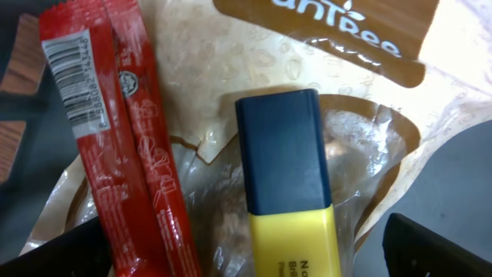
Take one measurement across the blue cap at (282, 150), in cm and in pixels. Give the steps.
Physical size ≈ 3.1 cm
Edges: (276, 93), (290, 211)
Apparent size = √((290 − 276)² + (211 − 93)²) = 119 px
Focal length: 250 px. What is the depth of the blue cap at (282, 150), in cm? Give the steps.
Depth = focal length × physical size / apparent size = 250 × 3.1 / 119 = 6.5 cm
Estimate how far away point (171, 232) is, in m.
0.074
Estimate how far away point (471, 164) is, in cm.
10.8
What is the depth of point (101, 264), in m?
0.084
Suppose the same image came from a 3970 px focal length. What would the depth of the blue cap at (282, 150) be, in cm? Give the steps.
Depth = focal length × physical size / apparent size = 3970 × 3.1 / 119 = 103.4 cm
